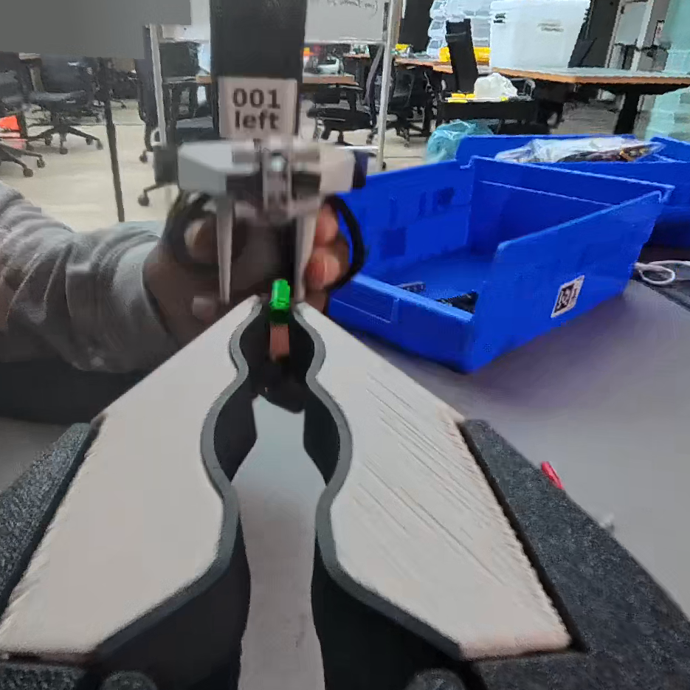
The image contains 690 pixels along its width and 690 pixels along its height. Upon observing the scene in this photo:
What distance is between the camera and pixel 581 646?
66mm

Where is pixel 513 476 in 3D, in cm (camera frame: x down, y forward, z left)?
(1.9, 8.8, -2.4)

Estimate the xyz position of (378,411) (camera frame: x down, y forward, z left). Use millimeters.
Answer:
(11, 99, -5)

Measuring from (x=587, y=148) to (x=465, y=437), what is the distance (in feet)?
2.564

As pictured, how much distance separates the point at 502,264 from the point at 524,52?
4.603m

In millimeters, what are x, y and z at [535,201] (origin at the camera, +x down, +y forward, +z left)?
(-149, 654, -195)

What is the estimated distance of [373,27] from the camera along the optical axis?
2.427 m

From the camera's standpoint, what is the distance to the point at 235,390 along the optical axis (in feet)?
0.331

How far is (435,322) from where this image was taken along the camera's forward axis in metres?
0.433

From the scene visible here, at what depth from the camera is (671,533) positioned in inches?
12.18

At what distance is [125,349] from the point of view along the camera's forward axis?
1.169 feet

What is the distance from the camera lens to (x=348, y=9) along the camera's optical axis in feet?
7.817

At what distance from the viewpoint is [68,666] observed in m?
0.058

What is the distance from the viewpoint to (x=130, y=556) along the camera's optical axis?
0.070 meters
